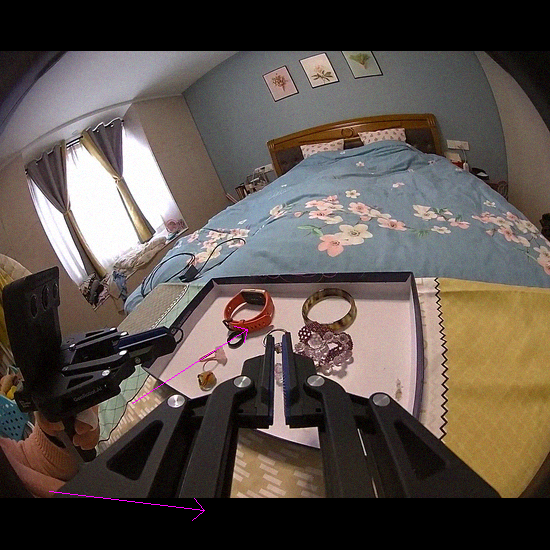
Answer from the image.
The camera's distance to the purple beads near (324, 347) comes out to 0.194m.
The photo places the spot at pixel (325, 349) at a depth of 0.192m.
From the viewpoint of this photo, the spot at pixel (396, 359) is 0.163m away.
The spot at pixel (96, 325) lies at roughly 1.461m from the camera.
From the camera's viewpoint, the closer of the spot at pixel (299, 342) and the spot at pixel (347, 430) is the spot at pixel (347, 430).
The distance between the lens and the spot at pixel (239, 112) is 1.846m.
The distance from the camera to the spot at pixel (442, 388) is 0.121m.
